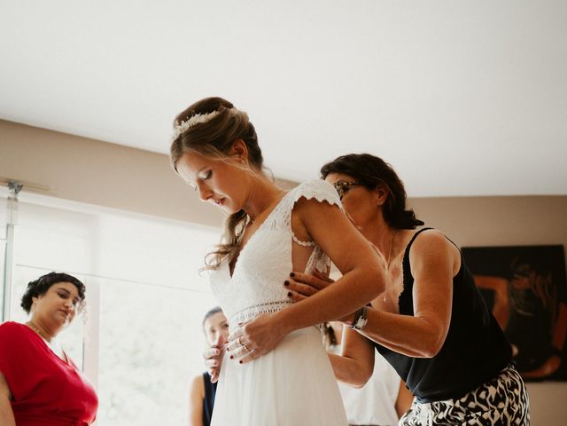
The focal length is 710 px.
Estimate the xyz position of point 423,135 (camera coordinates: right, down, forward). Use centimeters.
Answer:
(83, -46, 422)

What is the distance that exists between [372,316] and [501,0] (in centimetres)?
181

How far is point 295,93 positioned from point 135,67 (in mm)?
825

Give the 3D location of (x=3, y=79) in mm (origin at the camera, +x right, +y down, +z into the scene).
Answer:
(-1374, -653, 3496)

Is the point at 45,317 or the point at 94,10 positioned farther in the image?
the point at 45,317

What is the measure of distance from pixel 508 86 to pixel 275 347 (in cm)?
266

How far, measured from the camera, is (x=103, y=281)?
423 centimetres

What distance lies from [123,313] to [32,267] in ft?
2.27

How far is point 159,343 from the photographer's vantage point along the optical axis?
175 inches

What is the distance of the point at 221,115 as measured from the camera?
1561 mm

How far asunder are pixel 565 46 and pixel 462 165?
151 centimetres

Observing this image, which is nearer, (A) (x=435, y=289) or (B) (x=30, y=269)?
(A) (x=435, y=289)

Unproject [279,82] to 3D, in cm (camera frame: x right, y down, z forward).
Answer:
(-2, -65, 357)

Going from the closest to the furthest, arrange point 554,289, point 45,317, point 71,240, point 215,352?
point 215,352, point 45,317, point 71,240, point 554,289

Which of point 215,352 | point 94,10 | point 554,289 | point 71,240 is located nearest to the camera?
point 215,352

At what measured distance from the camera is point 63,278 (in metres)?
3.55

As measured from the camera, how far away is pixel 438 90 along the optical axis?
3.66 metres

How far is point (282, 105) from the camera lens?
3.83 m

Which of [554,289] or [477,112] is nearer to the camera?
[477,112]

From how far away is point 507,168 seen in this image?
4.71 metres

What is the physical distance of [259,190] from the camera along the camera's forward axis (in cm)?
158

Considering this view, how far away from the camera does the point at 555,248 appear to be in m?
5.07

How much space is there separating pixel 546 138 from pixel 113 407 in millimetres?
2997
